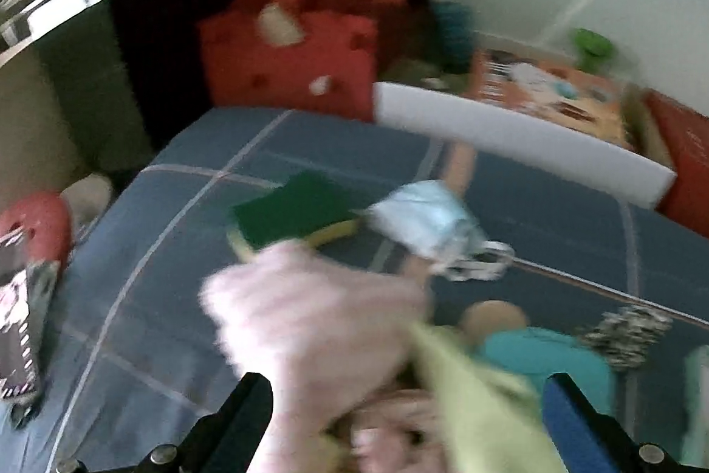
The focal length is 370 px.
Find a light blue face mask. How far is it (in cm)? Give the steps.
Position in the image: (421, 216)
Edge pixels: (423, 257), (462, 204)
Size in pixels = √((462 - 423)² + (257 - 204)²) = 66 px
True size ≈ 5.6 cm
Distance = focal length × true size / size in pixels = 370 × 5.6 / 66 = 31.4 cm
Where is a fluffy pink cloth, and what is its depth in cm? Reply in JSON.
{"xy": [319, 326], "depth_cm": 16.3}
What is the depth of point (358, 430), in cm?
21.6
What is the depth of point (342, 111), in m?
0.476
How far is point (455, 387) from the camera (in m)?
0.170
